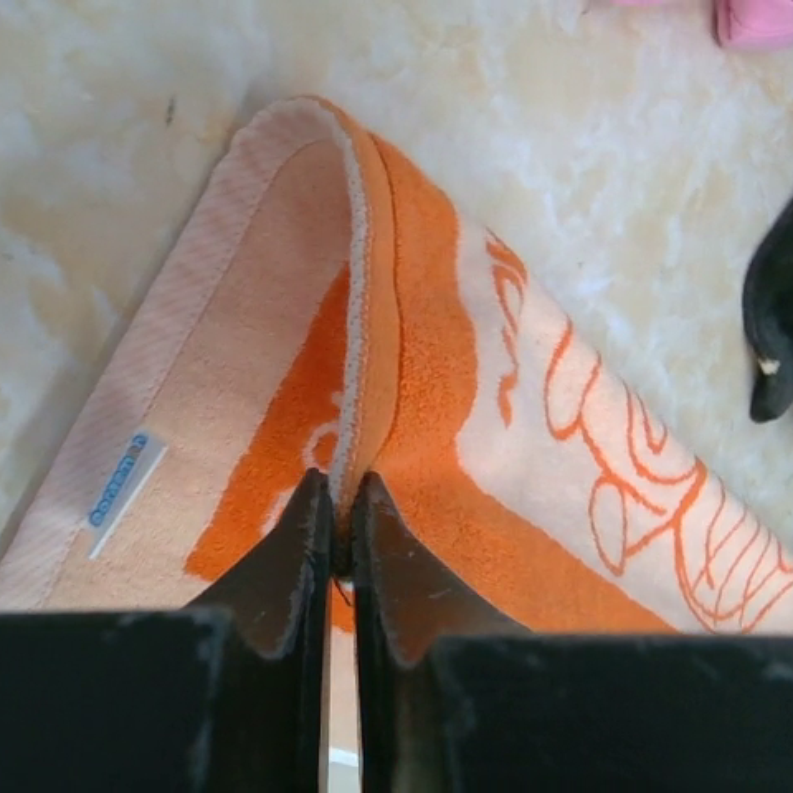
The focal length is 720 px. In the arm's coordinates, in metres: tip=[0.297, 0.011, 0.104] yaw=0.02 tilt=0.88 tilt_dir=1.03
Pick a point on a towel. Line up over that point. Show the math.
Towel: pixel (557, 430)
Spot straight below the gripper: (186, 418)
Error right in the picture: about 0.162 m
Error up in the picture: about -0.020 m
Picture right, in the arm's axes = (cos(yaw), sin(yaw)) = (cos(0.02), sin(0.02)) = (1.000, 0.020)
Picture up, in the arm's axes = (-sin(yaw), cos(yaw)) = (-0.020, 1.000)
Move = error right * picture right + error up * picture up = 0.162 * (1.000, 0.020) + (-0.020) * (-0.020, 1.000) = (0.162, -0.017) m
Goal = tip + move = (0.297, 0.011) + (0.162, -0.017) = (0.459, -0.006) m
Length of the move = sqrt(0.162^2 + (-0.017)^2) = 0.163 m
Already lined up (within 0.02 m)? 0.163 >= 0.02, so no
